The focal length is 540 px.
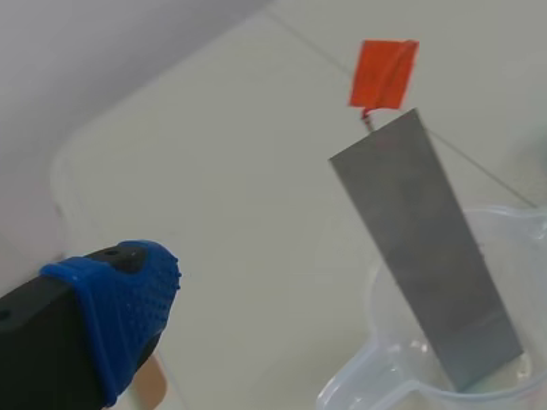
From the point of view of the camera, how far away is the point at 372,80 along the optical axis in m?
0.201

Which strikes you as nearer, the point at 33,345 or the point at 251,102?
the point at 33,345

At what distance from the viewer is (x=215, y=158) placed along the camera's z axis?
1.512 feet

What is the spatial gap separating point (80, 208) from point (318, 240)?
223 mm

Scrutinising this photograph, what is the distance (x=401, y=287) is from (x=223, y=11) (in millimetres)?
562

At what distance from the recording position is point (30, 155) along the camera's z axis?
696 mm

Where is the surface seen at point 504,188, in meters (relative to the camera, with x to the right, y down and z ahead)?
(0.153, -0.012, 0.342)

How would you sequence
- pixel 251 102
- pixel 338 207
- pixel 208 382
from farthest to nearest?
pixel 251 102, pixel 338 207, pixel 208 382

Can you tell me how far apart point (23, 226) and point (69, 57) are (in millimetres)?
235

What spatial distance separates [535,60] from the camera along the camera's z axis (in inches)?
15.86

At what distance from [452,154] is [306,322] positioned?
0.525 feet

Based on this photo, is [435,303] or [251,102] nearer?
[435,303]

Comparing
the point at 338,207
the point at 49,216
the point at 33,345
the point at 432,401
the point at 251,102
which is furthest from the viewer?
the point at 49,216

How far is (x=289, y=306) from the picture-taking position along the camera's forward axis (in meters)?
0.347

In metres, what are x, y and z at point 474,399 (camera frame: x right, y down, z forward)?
(0.079, 0.077, 0.197)

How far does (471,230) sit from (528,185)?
120 millimetres

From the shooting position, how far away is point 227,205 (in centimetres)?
42.3

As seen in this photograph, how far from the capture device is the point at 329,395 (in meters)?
0.225

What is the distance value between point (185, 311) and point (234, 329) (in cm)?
4.2

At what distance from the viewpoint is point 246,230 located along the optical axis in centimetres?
40.1

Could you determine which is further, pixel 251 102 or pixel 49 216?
pixel 49 216

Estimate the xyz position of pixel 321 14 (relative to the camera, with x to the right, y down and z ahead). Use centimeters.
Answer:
(4.8, -18.6, 53.6)

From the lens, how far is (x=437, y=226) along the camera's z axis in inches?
9.55
